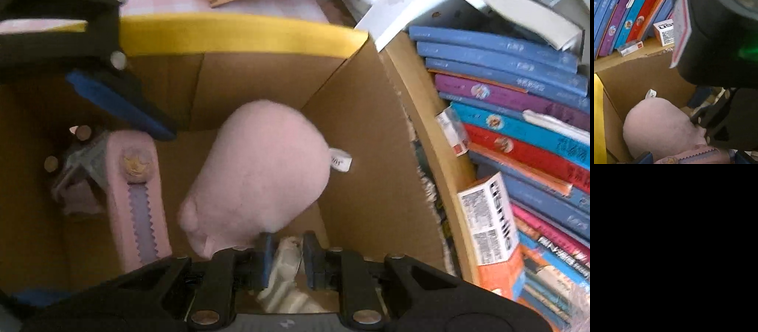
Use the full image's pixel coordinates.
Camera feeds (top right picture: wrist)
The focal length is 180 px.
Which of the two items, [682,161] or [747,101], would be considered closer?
[747,101]

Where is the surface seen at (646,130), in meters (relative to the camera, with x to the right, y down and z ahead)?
(-0.033, 0.053, 0.190)

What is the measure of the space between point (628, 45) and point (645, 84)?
0.18 m

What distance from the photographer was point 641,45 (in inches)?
15.40

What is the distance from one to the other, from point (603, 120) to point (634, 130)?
3.9 centimetres

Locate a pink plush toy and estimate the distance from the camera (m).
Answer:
[660,129], 0.187 m

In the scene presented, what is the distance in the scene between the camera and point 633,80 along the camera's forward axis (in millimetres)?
232

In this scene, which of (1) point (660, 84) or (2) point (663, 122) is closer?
(2) point (663, 122)

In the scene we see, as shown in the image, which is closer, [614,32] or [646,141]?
[646,141]

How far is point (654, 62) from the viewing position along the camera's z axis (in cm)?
22.7

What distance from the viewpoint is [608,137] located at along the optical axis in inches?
6.74

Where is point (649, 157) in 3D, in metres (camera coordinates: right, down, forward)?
(-0.022, 0.058, 0.128)

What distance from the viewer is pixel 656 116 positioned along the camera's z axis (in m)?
0.20

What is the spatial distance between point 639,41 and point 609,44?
73 mm

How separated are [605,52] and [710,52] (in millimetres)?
392

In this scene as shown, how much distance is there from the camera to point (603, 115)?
0.19 metres

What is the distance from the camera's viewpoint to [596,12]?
1.118ft

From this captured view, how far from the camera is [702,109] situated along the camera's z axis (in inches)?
6.73
